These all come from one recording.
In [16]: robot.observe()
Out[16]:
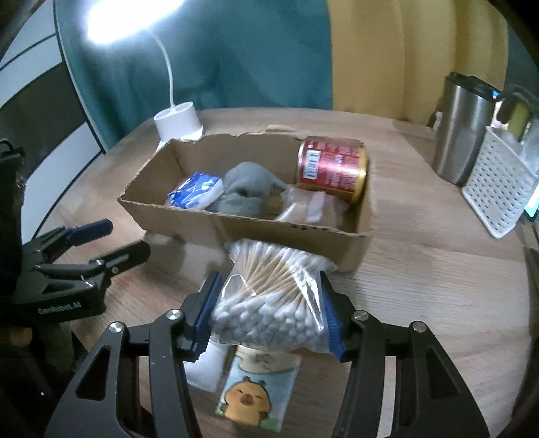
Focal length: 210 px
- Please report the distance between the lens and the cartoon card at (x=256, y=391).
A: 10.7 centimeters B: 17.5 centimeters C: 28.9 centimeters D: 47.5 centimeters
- A: 10.7 centimeters
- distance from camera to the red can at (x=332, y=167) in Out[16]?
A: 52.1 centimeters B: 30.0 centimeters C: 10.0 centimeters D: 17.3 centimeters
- D: 17.3 centimeters
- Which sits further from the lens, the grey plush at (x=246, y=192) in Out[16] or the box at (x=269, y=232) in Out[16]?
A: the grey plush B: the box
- A: the grey plush
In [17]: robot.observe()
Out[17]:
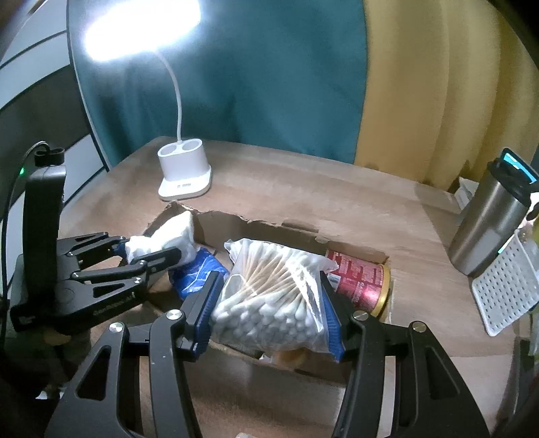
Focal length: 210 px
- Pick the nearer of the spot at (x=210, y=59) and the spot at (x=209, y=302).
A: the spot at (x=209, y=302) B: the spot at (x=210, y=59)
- A: the spot at (x=209, y=302)
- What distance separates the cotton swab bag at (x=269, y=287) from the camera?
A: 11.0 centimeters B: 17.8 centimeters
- A: 11.0 centimeters
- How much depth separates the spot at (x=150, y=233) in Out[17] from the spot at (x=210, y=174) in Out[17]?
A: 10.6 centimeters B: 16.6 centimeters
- B: 16.6 centimeters
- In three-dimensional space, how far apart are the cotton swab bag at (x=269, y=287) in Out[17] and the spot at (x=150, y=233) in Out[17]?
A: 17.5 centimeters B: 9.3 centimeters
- A: 17.5 centimeters
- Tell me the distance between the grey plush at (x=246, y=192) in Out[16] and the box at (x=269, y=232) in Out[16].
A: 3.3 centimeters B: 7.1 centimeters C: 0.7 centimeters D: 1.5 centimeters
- B: 7.1 centimeters
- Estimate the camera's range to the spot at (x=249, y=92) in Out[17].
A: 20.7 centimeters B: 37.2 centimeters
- B: 37.2 centimeters
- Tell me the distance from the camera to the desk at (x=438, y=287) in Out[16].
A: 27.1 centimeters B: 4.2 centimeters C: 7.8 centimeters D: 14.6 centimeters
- D: 14.6 centimeters
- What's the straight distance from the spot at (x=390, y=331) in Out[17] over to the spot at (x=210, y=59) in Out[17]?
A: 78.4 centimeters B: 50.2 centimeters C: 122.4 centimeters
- B: 50.2 centimeters
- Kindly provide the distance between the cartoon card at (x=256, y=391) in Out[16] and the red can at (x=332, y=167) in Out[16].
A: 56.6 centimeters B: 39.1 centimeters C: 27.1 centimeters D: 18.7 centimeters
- D: 18.7 centimeters
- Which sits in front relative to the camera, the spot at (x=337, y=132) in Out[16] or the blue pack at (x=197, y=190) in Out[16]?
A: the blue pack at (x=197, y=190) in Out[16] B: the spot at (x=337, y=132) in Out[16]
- A: the blue pack at (x=197, y=190) in Out[16]
